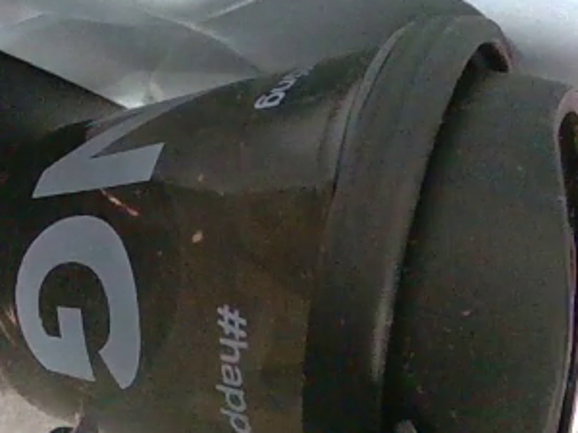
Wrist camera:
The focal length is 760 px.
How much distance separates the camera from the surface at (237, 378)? 104 millimeters or so.
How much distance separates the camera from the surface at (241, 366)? 104 millimeters or so.
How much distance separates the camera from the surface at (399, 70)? 102 millimeters or so.
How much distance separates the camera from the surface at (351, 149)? 98 millimeters or so.
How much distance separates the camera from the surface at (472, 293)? 94 millimeters or so.
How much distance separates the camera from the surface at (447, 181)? 97 millimeters or so.
